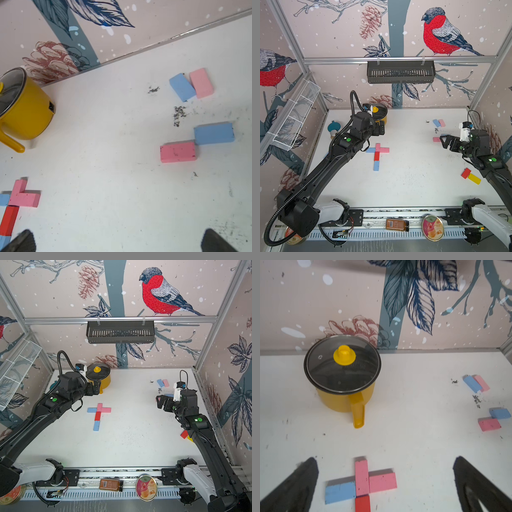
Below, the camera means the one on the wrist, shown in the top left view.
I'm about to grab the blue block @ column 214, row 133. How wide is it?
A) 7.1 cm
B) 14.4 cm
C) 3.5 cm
C
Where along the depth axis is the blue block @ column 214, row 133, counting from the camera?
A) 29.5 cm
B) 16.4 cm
A
